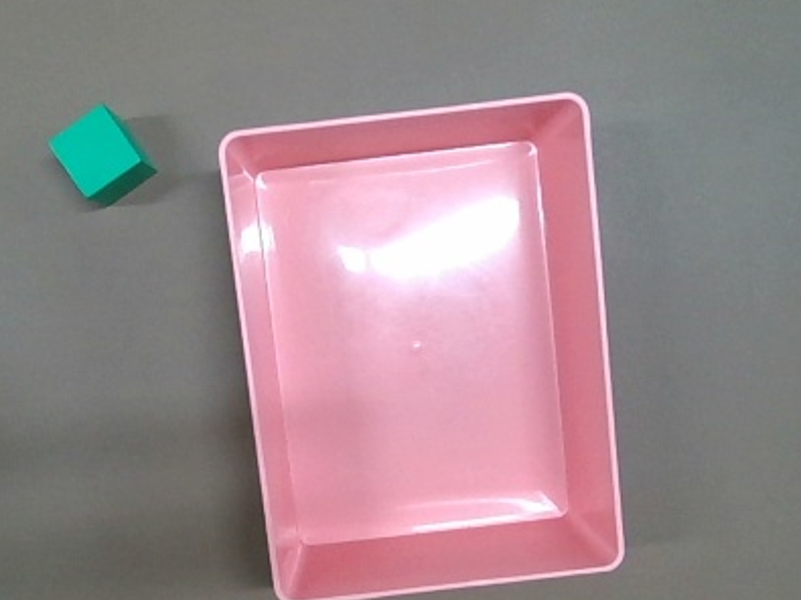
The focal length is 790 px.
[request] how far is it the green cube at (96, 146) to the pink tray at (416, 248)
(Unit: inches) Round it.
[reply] Approximately 10 in.
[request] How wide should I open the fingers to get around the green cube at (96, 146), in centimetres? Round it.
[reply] Approximately 5 cm.
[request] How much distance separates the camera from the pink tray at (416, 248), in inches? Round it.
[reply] Approximately 24 in.
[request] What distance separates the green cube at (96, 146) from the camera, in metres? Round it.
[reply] Approximately 0.55 m.
